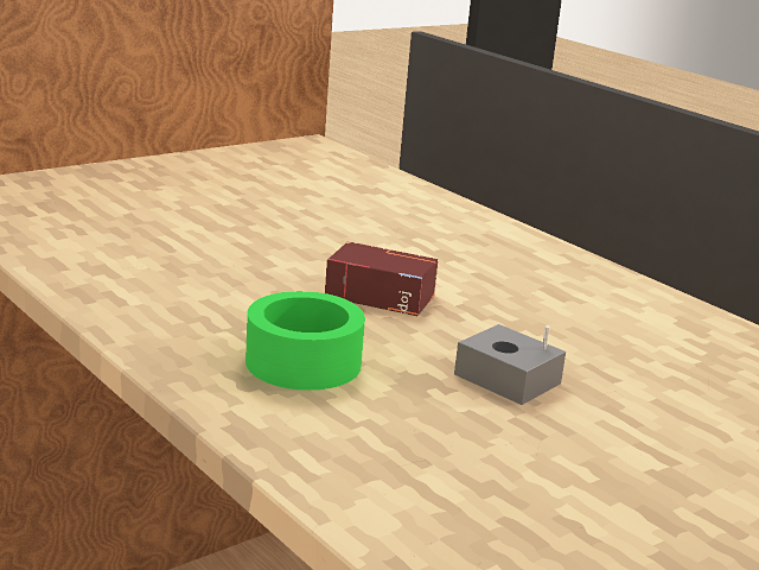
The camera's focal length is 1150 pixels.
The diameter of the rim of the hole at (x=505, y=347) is 2.4 cm.
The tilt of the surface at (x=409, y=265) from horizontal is 0 degrees.
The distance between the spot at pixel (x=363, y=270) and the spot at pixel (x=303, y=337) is 19.6 cm.
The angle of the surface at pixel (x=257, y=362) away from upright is 0 degrees.
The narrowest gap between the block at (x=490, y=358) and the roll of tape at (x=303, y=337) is 8.4 cm.
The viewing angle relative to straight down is 68 degrees.
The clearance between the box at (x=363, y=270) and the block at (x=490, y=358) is 10.3 cm.
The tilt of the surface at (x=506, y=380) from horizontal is 90 degrees.
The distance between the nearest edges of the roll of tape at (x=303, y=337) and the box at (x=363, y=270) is 9.7 cm.
